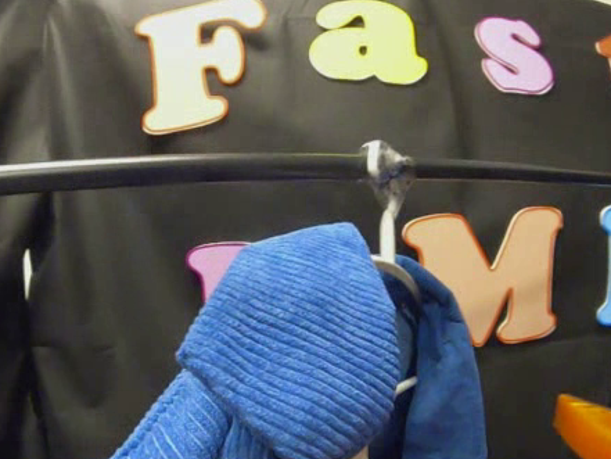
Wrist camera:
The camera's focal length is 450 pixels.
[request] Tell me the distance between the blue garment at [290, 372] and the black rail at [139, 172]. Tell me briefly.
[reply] 6.3 inches or so.
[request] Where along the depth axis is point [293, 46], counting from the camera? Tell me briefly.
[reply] Estimated at 30.6 inches.
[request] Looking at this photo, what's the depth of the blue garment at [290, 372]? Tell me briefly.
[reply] It's about 3.9 inches away.
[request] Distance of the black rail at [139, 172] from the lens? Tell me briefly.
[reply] I'd say 8.5 inches.
